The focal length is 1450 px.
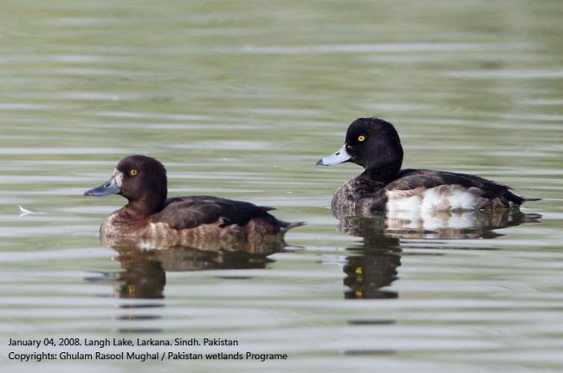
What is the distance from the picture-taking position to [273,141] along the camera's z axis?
15047 mm

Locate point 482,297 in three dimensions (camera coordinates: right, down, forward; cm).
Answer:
(119, 66, 862)

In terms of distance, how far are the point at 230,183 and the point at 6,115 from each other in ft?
16.1

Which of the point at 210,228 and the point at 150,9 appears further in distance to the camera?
the point at 150,9

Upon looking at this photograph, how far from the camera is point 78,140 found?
15.0 meters

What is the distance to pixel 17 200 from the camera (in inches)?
465

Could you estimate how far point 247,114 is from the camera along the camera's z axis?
1700 cm

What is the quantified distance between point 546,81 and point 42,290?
1221 centimetres

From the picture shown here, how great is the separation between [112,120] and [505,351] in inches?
382

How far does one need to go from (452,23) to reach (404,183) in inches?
534

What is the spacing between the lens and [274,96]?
60.3ft

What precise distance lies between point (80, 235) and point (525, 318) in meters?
3.76

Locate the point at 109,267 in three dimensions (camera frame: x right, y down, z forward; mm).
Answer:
(-1127, 531, 9516)

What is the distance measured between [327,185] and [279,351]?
5796mm

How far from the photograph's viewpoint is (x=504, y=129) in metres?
16.1

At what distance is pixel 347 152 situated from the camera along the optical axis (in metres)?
13.0

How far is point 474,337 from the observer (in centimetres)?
775

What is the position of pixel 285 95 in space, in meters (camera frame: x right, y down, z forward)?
(0.05, -1.15, 18.45)

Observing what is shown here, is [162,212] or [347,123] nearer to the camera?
[162,212]

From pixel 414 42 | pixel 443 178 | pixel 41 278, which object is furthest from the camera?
pixel 414 42

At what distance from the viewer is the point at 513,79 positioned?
19.8 m

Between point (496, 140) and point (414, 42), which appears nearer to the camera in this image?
point (496, 140)

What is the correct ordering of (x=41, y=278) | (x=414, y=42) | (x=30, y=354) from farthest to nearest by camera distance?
(x=414, y=42) → (x=41, y=278) → (x=30, y=354)
